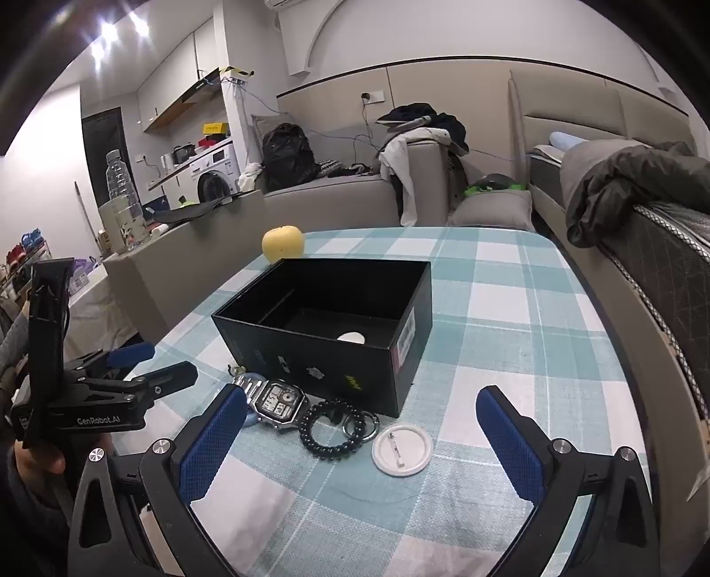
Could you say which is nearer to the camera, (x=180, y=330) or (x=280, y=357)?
(x=280, y=357)

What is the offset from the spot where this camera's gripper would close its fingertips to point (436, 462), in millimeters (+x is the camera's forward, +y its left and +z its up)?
(30, -48, -68)

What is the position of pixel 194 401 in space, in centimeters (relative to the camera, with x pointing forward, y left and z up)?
(23.5, 17.7, -9.7)

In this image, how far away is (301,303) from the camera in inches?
13.28

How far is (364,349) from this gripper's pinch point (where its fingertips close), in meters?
0.037

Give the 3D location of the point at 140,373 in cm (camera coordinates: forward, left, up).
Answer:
(28.1, 31.2, -9.1)

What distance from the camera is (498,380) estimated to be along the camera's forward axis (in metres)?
0.205

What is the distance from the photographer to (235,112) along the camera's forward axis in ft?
4.899

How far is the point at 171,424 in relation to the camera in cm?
20.8

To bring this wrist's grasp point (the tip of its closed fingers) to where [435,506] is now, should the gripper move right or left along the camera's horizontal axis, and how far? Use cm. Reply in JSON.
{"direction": "right", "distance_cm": 4.3}

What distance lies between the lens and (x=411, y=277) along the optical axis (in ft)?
0.834

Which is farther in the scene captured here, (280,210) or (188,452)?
(280,210)

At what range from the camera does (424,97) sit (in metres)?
1.486

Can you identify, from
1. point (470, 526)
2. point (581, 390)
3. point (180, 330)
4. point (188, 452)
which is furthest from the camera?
point (180, 330)

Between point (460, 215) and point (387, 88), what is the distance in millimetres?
1176

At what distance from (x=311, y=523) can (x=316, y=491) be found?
25 millimetres

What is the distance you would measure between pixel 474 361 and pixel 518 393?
53mm

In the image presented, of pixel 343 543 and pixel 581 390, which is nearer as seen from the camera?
pixel 343 543

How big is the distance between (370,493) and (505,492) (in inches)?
3.47

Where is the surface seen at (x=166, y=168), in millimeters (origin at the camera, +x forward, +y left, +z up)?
(2052, 2082, 1469)

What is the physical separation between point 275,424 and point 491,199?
59.67 inches

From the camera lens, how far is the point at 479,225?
131.2 cm

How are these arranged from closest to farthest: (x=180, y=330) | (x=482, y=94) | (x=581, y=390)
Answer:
1. (x=581, y=390)
2. (x=180, y=330)
3. (x=482, y=94)

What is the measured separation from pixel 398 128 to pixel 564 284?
133.9 cm

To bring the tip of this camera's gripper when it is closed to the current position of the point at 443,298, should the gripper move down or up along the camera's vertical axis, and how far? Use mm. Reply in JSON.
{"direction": "up", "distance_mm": 48}

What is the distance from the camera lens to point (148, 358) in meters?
0.222

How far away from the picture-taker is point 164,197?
4.036 ft
